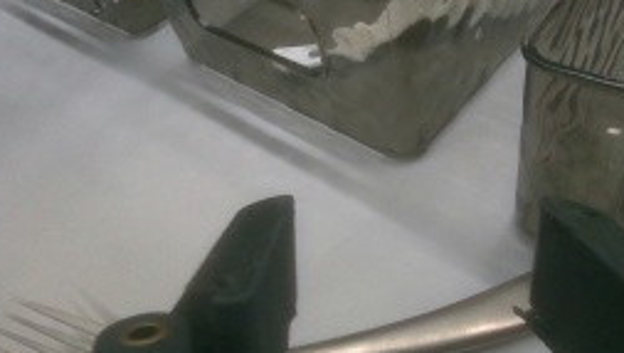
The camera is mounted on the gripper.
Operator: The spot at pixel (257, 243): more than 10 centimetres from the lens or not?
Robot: No
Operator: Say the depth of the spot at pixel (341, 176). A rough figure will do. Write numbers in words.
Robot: Twenty-two centimetres
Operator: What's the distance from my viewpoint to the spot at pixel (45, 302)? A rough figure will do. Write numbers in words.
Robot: Twenty-one centimetres
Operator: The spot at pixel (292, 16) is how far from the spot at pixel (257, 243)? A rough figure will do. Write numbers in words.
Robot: Thirteen centimetres
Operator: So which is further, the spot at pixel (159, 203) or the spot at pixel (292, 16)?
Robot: The spot at pixel (159, 203)
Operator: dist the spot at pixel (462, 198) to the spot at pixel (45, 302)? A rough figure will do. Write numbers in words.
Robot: Sixteen centimetres
